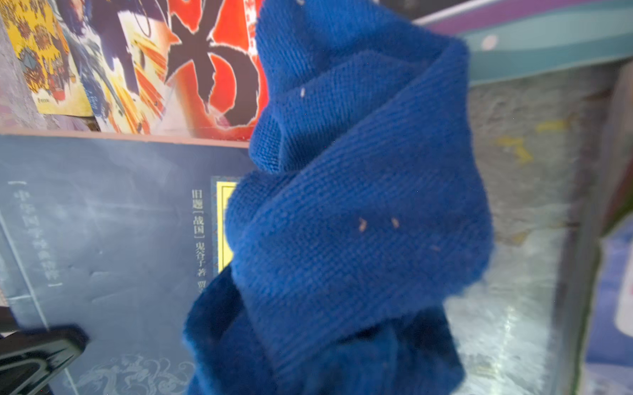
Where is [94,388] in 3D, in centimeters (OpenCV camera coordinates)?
(-13.6, 10.9, 14.0)

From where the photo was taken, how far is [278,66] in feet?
0.257

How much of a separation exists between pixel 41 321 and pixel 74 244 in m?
0.047

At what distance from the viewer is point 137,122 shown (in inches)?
7.01

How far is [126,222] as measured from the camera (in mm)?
115

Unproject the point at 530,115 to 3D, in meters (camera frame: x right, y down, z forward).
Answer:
(0.071, -0.025, 0.082)

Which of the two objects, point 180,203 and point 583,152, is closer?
point 583,152

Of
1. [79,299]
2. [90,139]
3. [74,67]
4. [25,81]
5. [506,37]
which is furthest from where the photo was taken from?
[25,81]

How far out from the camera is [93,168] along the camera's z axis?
10.5 cm

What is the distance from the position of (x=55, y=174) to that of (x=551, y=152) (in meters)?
0.197

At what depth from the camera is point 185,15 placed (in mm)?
124

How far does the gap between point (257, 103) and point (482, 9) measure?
9.1 centimetres

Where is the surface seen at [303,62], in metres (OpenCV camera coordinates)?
(-0.004, -0.040, 0.075)

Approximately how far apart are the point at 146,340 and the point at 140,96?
0.151 metres

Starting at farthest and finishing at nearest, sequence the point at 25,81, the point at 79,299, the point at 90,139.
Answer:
the point at 25,81, the point at 79,299, the point at 90,139

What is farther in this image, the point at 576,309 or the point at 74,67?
the point at 74,67

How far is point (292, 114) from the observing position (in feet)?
0.227

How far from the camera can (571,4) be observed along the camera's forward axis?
67 millimetres

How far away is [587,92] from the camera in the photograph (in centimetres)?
7.5

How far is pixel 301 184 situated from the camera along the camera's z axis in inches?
2.30

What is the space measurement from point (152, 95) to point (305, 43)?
0.138 m

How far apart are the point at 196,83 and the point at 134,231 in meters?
0.083

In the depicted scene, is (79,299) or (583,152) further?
(79,299)
